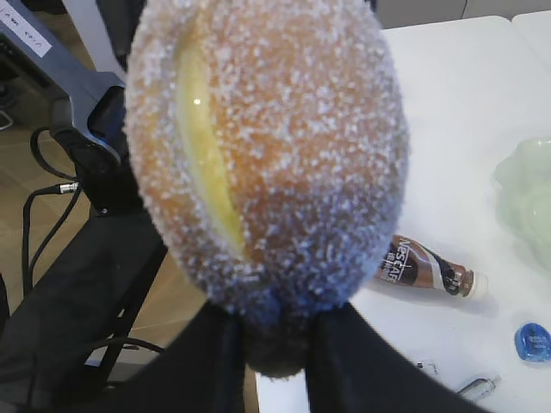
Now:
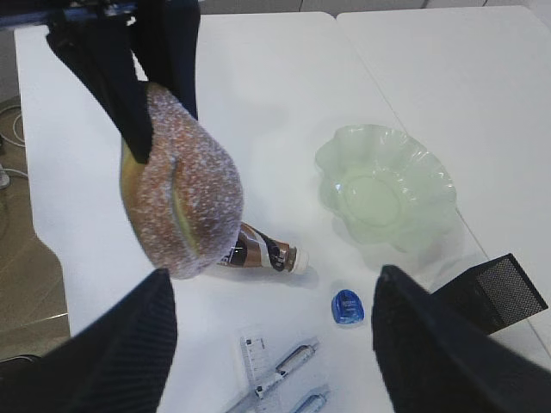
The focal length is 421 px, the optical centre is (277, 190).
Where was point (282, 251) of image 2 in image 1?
[458, 274]
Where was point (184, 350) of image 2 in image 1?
hidden
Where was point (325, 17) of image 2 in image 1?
[499, 21]
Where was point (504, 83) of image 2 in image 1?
out of view
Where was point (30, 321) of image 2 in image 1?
hidden
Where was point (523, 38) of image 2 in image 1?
out of view
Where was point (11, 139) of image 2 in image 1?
hidden
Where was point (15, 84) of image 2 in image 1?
hidden
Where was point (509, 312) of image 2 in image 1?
out of view
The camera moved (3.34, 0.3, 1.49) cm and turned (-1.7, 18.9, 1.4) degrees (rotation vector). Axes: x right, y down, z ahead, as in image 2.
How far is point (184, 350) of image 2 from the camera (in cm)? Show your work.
In image 1: hidden, so can't triangulate
Estimated depth ≈ 48.2 cm
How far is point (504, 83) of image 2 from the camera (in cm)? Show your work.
In image 1: out of view, so can't triangulate
Estimated depth ≈ 91.1 cm
